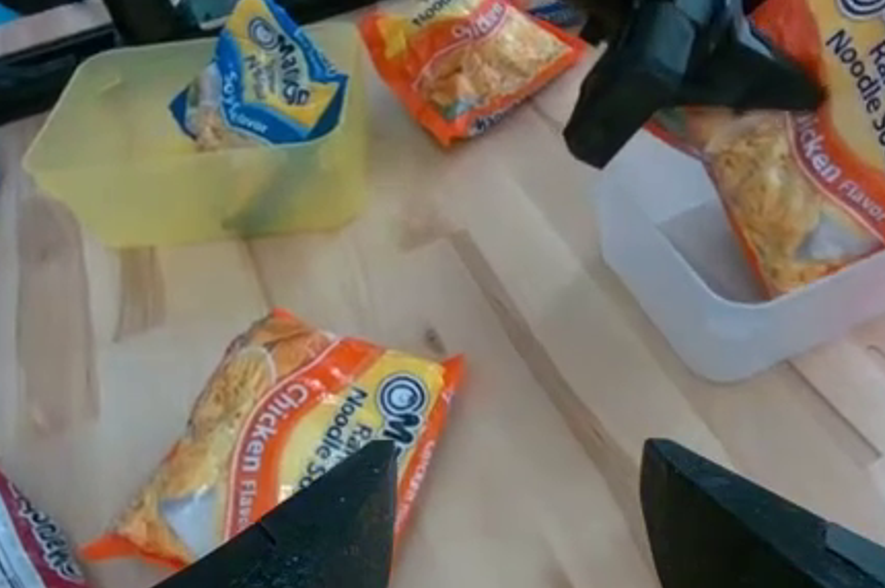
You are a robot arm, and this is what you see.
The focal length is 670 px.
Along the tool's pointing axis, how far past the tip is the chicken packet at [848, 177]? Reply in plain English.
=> The chicken packet at [848, 177] lies ahead of the gripper tips, along the gripper axis, by 19.5 centimeters.
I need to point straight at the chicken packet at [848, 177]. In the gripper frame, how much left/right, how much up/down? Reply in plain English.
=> To line the gripper up with the chicken packet at [848, 177] in its own frame, it should move 14.7 centimeters right and 3.2 centimeters up.
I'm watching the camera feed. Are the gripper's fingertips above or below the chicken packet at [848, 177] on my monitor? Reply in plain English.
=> In the shot, the gripper's fingertips are below the chicken packet at [848, 177].
